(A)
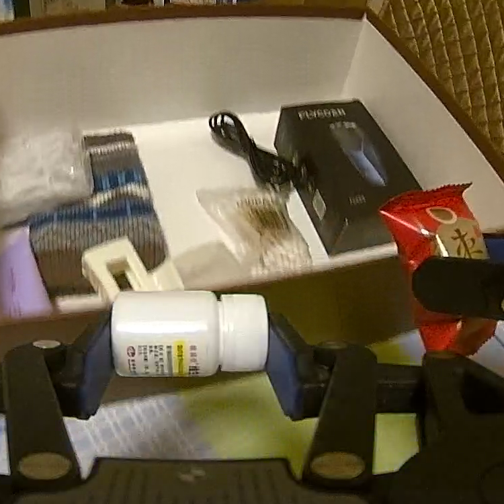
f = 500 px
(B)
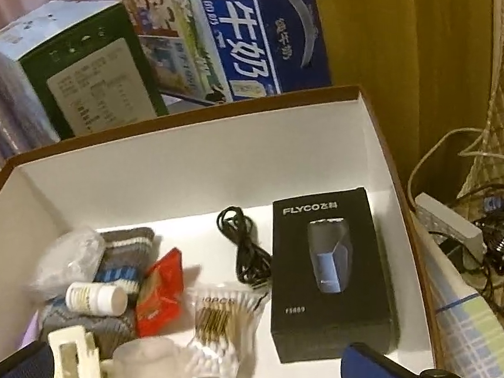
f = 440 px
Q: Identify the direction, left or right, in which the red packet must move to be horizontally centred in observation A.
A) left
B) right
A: A
